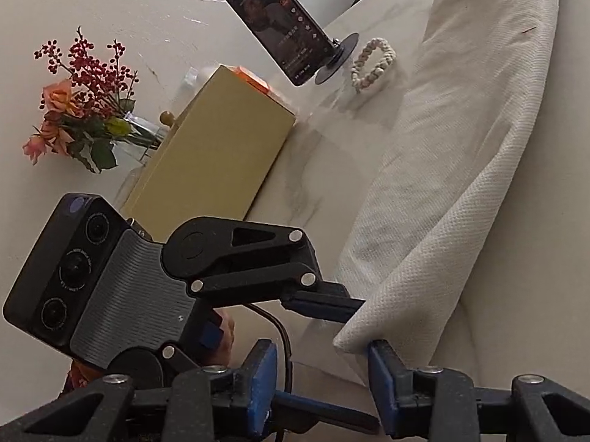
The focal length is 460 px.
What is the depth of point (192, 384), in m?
0.090
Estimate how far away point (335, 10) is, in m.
1.167
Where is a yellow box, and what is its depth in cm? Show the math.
Pixel: (219, 149)
Edge pixels: (166, 137), (254, 196)
Apparent size = sqrt((254 - 166)**2 + (196 - 137)**2) = 106 px
Real size ~ 12.1 cm
Depth = focal length * real size / apparent size = 460 * 12.1 / 106 = 52.5 cm
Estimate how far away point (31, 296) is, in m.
0.195
